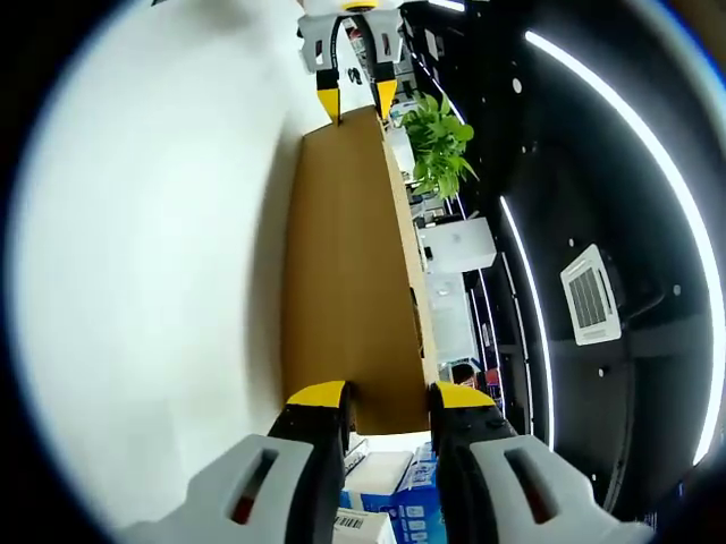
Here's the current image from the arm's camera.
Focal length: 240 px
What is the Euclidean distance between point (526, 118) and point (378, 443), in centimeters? approximately 359.7 cm
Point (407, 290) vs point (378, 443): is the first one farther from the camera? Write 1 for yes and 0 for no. 0
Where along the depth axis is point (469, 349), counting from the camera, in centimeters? approximately 107.8 cm
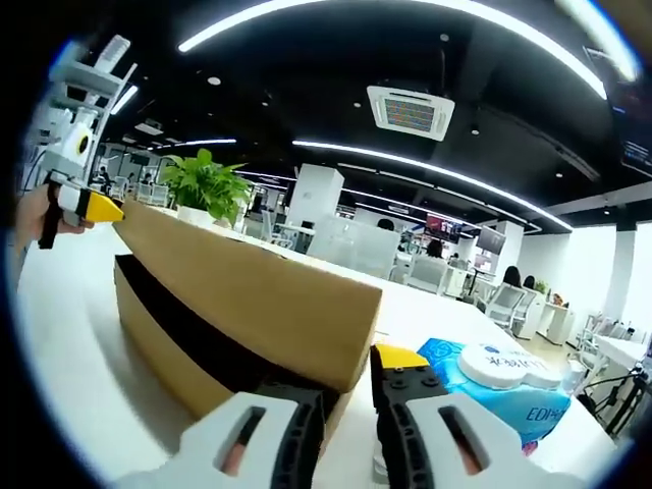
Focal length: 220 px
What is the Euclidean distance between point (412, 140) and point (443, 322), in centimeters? approximately 315.2 cm
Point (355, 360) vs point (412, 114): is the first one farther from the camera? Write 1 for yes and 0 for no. 0
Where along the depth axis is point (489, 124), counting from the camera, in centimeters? approximately 186.4 cm
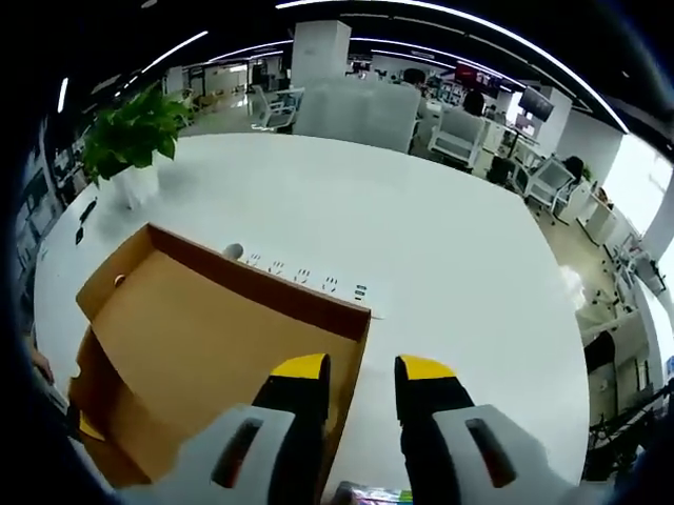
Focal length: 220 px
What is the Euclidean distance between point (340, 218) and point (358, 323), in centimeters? approximately 26.7 cm
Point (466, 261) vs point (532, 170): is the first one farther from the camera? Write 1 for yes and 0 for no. 0
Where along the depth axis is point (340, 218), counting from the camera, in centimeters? approximately 40.6 cm
